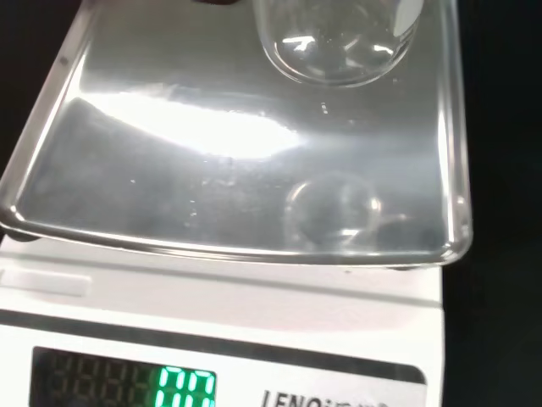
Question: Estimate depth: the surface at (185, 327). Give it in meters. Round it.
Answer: 0.20m.

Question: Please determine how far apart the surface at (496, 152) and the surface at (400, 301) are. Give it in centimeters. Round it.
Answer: 13cm.

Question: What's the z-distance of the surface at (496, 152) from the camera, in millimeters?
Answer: 285mm.

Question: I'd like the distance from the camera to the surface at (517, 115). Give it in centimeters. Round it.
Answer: 30cm.

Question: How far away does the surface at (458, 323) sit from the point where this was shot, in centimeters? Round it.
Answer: 24cm.

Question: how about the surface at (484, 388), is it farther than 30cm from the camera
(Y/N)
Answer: N.

